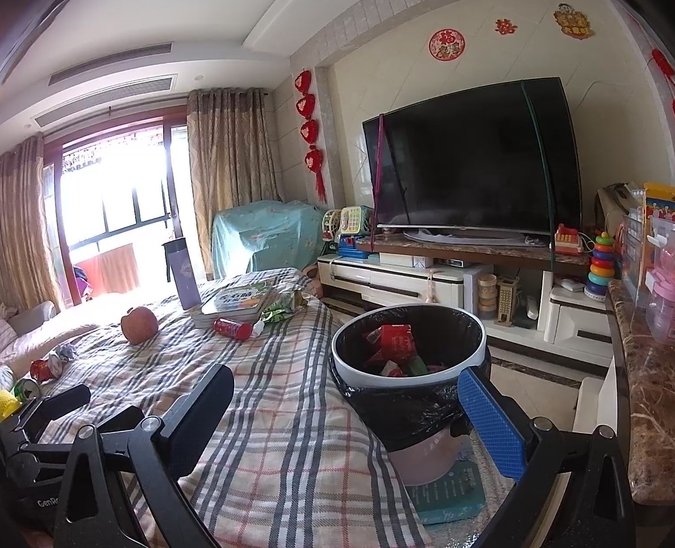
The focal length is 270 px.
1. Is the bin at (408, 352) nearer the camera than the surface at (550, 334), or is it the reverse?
the bin at (408, 352)
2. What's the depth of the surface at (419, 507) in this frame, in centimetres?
about 26.5 cm
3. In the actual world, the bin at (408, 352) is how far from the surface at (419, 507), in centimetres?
about 24.6 cm
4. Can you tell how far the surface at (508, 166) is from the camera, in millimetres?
about 943 mm
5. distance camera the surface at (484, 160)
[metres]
about 1.032 m
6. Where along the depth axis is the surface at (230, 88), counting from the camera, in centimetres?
about 225.2 cm
